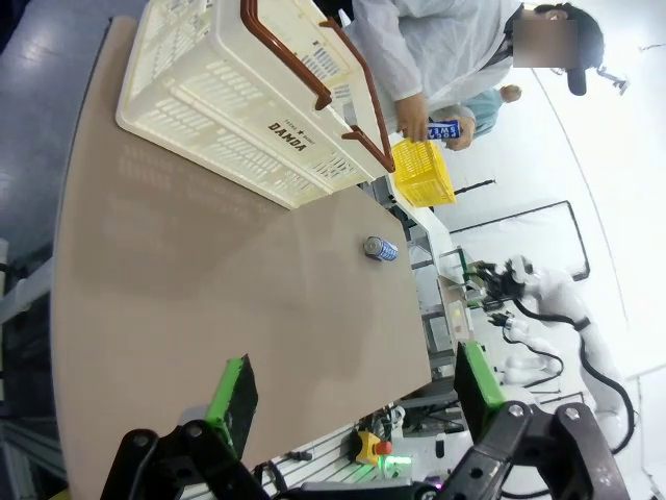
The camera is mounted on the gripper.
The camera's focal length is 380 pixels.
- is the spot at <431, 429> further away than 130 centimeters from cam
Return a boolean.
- True
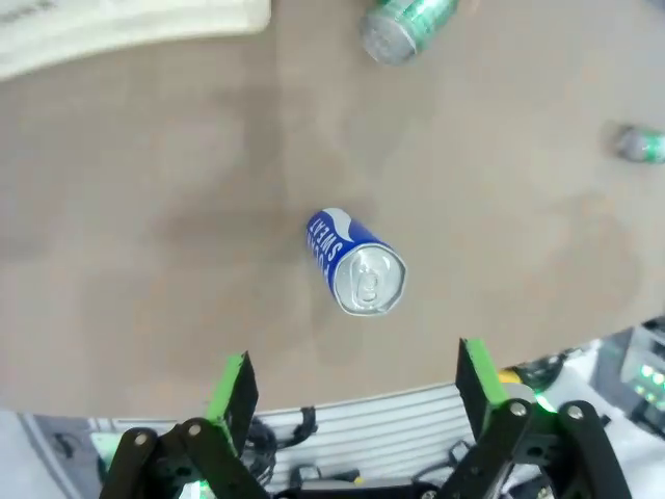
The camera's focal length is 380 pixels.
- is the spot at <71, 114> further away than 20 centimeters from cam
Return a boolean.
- True
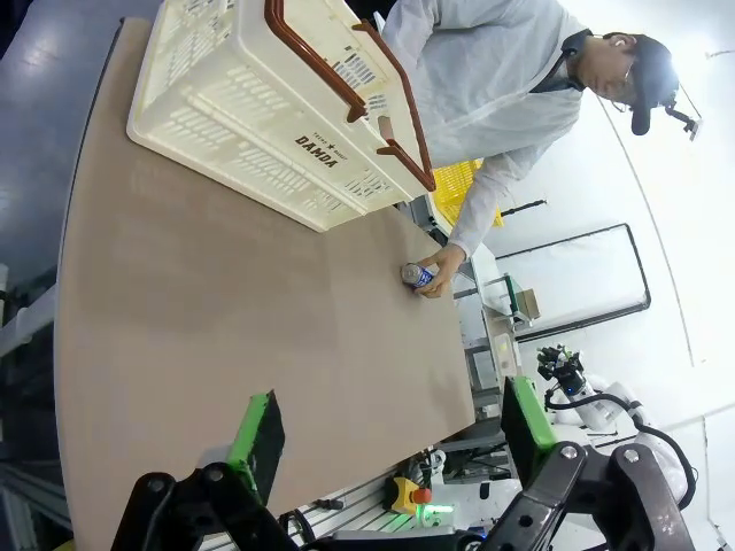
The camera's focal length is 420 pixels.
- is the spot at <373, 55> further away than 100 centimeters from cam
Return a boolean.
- False
